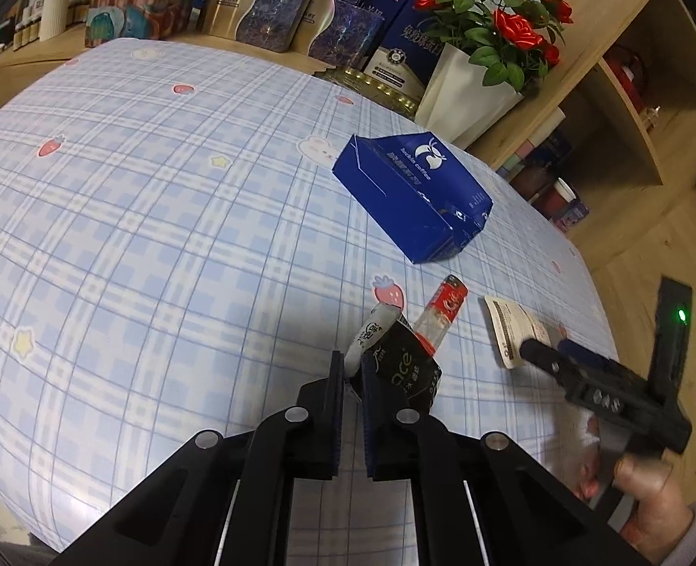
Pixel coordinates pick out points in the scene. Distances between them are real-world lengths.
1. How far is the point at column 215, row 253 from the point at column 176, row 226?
I get 1.3 inches.
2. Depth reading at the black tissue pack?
Around 5.4 inches.
